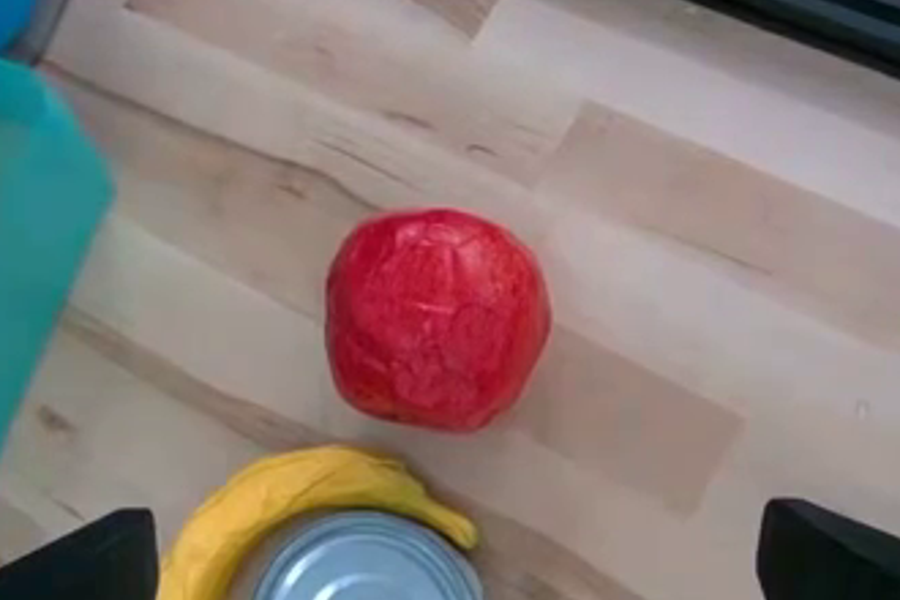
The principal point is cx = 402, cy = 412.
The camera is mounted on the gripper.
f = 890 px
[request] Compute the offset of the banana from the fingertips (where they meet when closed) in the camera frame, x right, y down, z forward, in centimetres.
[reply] [-4.0, 0.6, 21.4]
